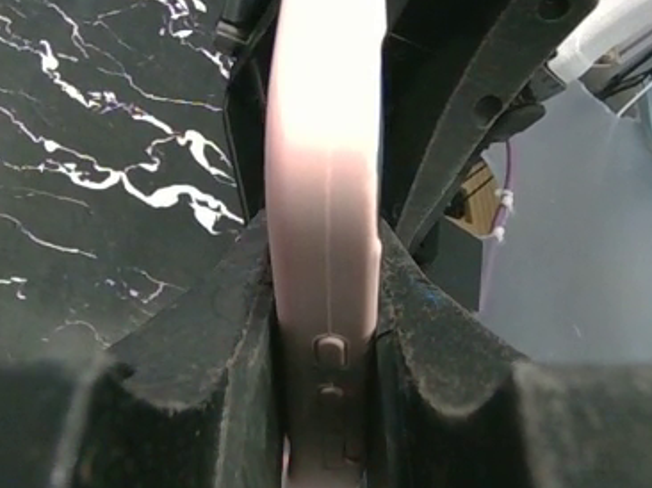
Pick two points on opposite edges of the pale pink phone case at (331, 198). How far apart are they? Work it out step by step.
Physical size ≈ 1.1 cm
Edge pixels: (266, 197), (376, 200)
Size in pixels = √((376 − 266)² + (200 − 197)²) = 110 px
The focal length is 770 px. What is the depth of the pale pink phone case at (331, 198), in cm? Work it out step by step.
Depth = focal length × physical size / size in pixels = 770 × 1.1 / 110 = 7.7 cm
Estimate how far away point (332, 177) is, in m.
0.08
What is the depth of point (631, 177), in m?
0.79
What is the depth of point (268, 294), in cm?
9.7
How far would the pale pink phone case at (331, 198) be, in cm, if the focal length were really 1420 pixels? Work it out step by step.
Depth = focal length × physical size / size in pixels = 1420 × 1.1 / 110 = 14.2 cm
